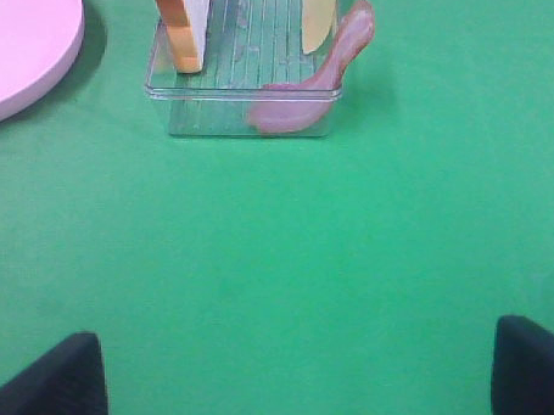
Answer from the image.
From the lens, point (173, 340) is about 34.4 centimeters away.
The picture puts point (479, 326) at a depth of 34.4 centimeters.
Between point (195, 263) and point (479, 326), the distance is 17.0 centimeters.
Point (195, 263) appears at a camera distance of 37.2 centimeters.
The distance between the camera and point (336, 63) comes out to 39.5 centimeters.
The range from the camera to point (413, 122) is 43.7 centimeters.
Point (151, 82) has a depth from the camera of 40.2 centimeters.
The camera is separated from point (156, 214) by 39.4 centimeters.
